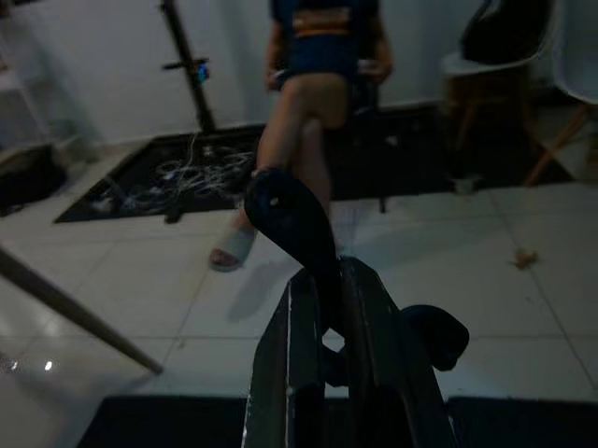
What depth would a depth sensor at the camera report for the point at x=486, y=406?
Options: 68.4 inches | 14.9 inches | 31.9 inches
31.9 inches
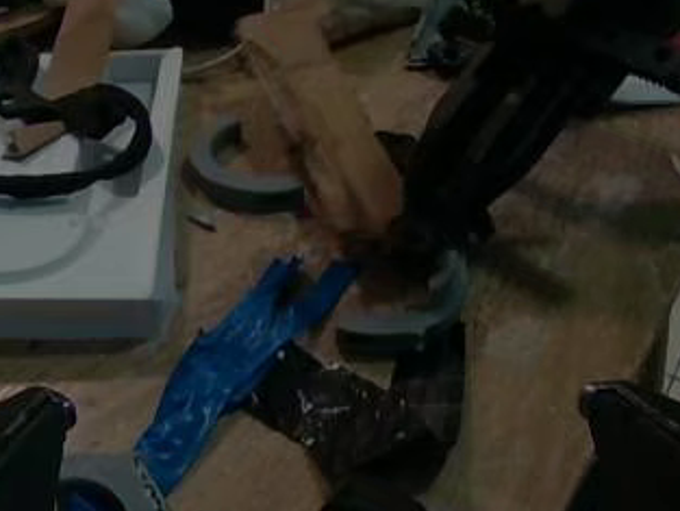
What depth would a depth sensor at the camera report for the point at x=194, y=53?
Options: 9.3 inches | 18.5 inches
18.5 inches
